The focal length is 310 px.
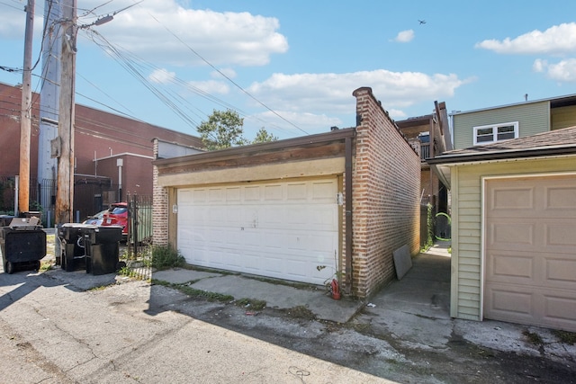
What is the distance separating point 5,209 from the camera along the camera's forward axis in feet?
68.7

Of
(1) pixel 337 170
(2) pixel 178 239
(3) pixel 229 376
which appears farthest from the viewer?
(2) pixel 178 239

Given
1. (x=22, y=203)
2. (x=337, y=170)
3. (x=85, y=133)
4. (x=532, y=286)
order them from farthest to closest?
(x=85, y=133), (x=22, y=203), (x=337, y=170), (x=532, y=286)

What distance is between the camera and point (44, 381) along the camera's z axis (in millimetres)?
3209

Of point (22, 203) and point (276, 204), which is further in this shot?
point (22, 203)

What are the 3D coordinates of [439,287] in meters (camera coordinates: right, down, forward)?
(3.31, 2.08, 6.82)

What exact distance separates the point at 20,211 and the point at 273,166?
376 inches

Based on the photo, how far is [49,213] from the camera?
66.7 ft

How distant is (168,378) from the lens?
3285 millimetres

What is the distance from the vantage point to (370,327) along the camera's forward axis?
462cm

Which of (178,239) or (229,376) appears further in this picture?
(178,239)

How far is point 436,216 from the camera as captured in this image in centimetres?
1650

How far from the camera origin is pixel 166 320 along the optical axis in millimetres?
4918

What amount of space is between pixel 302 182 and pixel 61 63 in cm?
807

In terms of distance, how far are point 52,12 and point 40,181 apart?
1599 cm

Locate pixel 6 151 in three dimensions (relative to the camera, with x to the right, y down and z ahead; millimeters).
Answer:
(-21272, -3063, 23641)

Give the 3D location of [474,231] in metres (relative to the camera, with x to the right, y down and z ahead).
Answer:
(2.98, 0.63, 4.98)

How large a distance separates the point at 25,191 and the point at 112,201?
37.8 ft

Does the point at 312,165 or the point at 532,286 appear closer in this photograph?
the point at 532,286

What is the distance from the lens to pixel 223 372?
133 inches

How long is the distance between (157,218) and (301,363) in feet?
23.4

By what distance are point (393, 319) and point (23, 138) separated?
1452cm

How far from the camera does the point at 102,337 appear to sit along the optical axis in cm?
427
